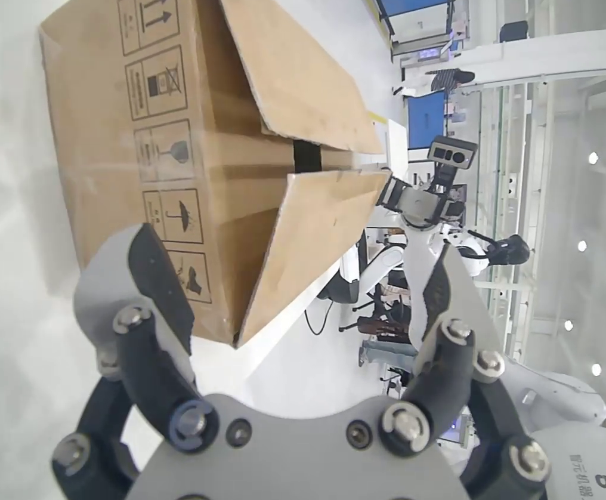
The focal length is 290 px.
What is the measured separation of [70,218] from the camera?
9.18 inches

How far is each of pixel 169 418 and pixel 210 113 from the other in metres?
0.15

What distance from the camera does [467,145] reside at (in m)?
0.41

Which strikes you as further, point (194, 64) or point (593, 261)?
point (593, 261)

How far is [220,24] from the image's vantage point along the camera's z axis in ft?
0.51

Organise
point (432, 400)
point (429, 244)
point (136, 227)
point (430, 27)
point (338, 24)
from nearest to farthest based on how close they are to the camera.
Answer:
1. point (432, 400)
2. point (136, 227)
3. point (429, 244)
4. point (338, 24)
5. point (430, 27)

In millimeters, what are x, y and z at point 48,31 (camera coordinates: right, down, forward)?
(-191, -162, 185)

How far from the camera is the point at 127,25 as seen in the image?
15.4 centimetres

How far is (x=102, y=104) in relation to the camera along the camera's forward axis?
179 mm

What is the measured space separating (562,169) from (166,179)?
7.09 meters

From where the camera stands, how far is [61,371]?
0.769ft

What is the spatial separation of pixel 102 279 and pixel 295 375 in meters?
2.41

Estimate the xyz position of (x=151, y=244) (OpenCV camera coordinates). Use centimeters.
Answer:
(-5.7, -0.2, 10.5)

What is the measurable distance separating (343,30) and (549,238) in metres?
5.55

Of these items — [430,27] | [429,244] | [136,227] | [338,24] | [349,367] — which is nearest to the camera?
[136,227]

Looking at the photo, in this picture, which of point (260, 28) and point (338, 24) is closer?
point (260, 28)

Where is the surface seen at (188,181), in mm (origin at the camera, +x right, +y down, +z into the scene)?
(-68, -41, 166)

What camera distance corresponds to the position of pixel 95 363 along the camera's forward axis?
26.0 cm

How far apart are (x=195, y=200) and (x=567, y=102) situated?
7.16m

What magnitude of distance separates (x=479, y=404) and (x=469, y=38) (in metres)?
6.89

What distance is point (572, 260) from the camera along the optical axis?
17.380 ft

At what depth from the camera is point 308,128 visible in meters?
0.19

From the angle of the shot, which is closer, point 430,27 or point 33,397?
point 33,397
